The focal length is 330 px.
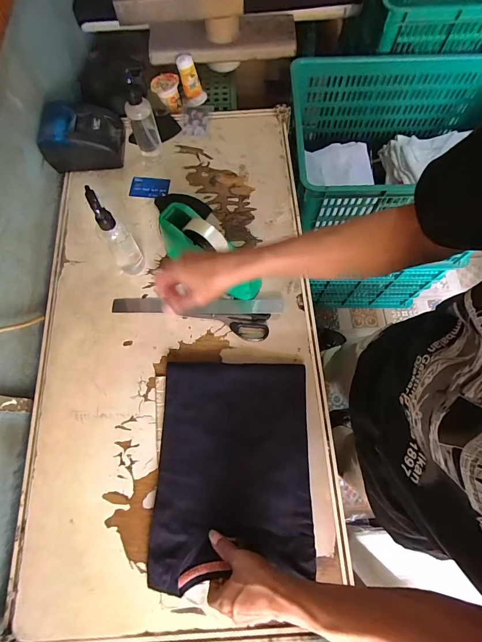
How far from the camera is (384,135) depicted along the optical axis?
3.361 feet

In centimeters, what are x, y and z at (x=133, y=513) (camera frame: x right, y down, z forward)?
(-16.7, 29.8, 50.8)

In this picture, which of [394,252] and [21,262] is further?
[21,262]

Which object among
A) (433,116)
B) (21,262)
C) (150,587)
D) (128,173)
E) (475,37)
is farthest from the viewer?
(433,116)

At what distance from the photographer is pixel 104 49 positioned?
3.273ft

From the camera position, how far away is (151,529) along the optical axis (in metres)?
0.486

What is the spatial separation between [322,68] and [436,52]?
31.4cm

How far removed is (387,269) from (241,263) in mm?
181

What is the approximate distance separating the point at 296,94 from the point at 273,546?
1.030m

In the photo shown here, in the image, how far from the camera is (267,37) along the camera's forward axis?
86.7 cm

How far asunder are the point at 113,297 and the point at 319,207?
495mm

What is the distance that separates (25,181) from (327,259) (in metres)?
0.617

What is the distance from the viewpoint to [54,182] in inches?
28.93

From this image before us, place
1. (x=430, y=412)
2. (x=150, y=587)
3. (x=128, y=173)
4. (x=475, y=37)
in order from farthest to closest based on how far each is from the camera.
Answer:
1. (x=475, y=37)
2. (x=128, y=173)
3. (x=150, y=587)
4. (x=430, y=412)

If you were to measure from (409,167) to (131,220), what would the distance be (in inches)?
29.82

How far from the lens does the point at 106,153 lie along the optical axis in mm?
705

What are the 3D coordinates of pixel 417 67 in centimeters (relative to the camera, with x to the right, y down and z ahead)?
(45.3, -65.1, 84.0)

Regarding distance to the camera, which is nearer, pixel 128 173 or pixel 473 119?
pixel 128 173

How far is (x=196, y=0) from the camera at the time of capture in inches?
30.34

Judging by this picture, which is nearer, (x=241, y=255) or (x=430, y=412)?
(x=430, y=412)

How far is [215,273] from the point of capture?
410 mm

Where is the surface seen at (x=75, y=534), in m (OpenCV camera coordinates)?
(-0.253, 0.327, 0.502)

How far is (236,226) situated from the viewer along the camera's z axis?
67.3 cm
